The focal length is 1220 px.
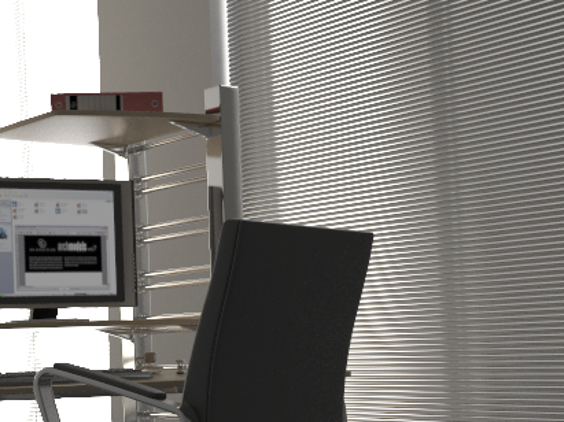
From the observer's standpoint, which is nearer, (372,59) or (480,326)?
(480,326)

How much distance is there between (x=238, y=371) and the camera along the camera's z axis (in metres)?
2.32

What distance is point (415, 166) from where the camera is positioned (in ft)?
13.9

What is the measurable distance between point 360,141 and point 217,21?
0.95 m

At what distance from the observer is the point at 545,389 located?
380 centimetres

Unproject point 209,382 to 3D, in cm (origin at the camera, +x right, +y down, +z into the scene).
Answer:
(-14, 32, 227)

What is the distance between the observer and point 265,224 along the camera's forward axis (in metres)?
2.31

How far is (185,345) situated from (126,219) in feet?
5.02

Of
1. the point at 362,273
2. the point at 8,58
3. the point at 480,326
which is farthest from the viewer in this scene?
the point at 8,58

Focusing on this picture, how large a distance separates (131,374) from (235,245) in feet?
2.75

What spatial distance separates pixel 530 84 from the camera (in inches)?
154

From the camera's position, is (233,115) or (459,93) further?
(459,93)

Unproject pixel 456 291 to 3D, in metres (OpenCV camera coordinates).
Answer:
(0.57, 0.27, 4.08)

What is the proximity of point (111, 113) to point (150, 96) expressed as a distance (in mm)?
169

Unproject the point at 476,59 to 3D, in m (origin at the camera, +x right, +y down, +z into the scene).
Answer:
(0.62, -0.48, 4.07)

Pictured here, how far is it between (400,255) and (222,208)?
949 mm

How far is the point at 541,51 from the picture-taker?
3883 millimetres

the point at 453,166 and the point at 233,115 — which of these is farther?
the point at 453,166

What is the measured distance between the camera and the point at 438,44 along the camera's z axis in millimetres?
4195

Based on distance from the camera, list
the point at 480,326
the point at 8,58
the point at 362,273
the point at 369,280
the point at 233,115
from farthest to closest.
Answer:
the point at 8,58 > the point at 369,280 > the point at 480,326 > the point at 233,115 > the point at 362,273

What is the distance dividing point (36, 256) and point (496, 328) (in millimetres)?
1496

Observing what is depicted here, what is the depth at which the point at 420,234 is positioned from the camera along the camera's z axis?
420 cm

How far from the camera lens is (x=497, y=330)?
3.95 meters
